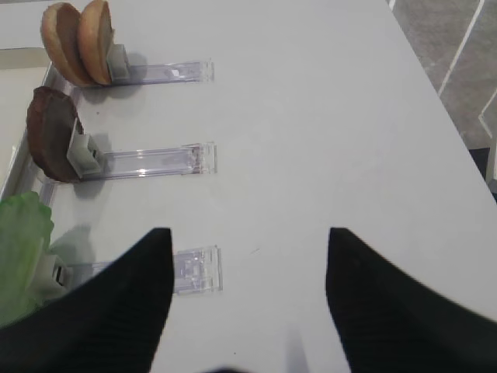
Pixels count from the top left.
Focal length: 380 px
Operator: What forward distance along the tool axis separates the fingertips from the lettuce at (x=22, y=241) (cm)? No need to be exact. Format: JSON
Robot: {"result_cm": 14}
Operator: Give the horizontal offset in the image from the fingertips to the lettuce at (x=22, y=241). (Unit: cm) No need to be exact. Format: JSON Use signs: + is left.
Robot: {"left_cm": 17}
